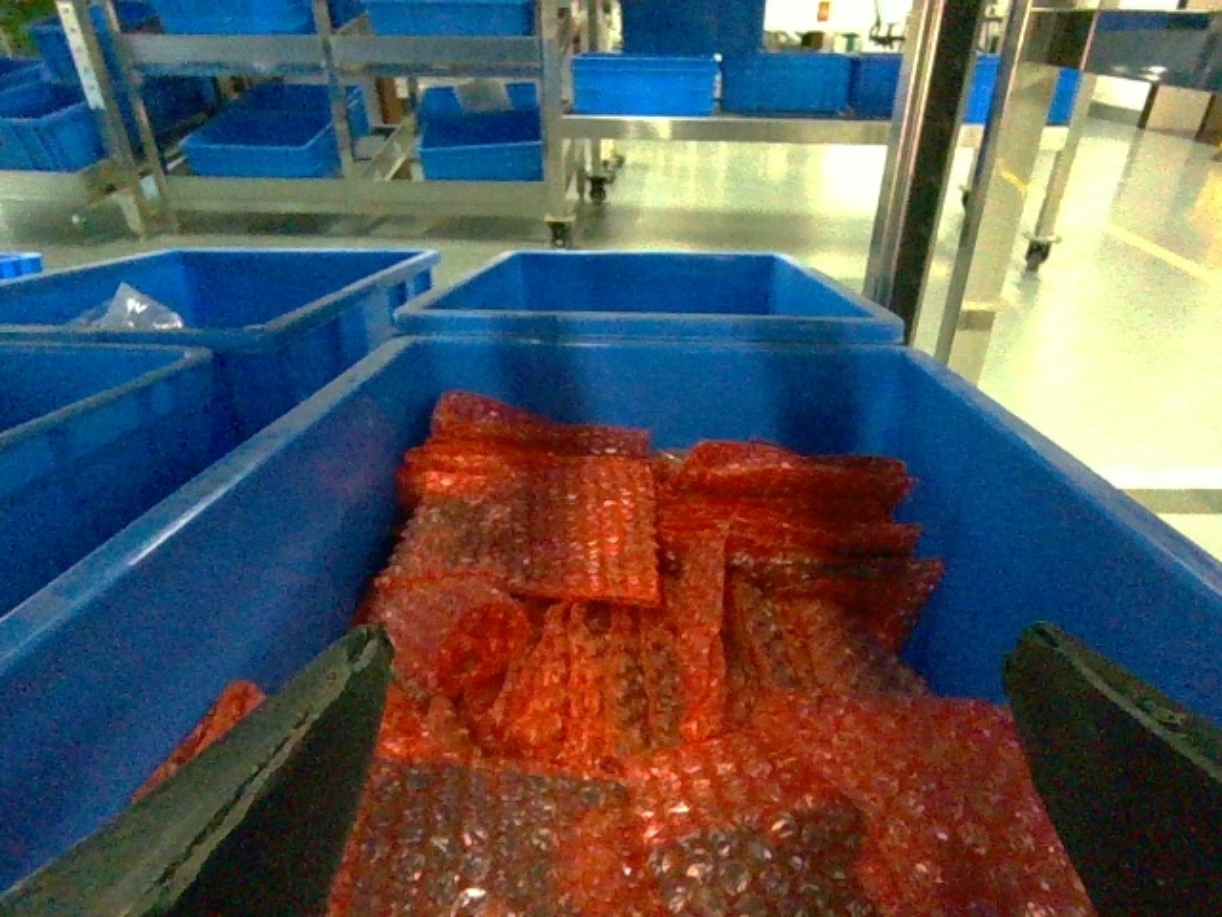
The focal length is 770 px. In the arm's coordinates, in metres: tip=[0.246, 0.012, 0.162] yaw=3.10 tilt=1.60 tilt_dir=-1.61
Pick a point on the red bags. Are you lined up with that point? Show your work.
Red bags: pixel (650, 650)
Where the gripper would land if lowered vertically: below the image
Error right in the image ≈ 0.001 m
Error up in the image ≈ 0.183 m
Image right, in the arm's axes = (cos(yaw), sin(yaw)) = (cos(3.10), sin(3.10)) = (-0.999, 0.042)
Image up, in the arm's axes = (-sin(yaw), cos(yaw)) = (-0.042, -0.999)
Move = error right × image right + error up × image up = 0.001 × (-0.999, 0.042) + 0.183 × (-0.042, -0.999) = (-0.009, -0.183) m
New position = tip + move = (0.246, 0.012) + (-0.009, -0.183) = (0.237, -0.171) m
Length of the move = √((-0.009)² + (-0.183)²) = 0.183 m
Lined up (within 0.02 m)? 0.183 ≥ 0.02, so no
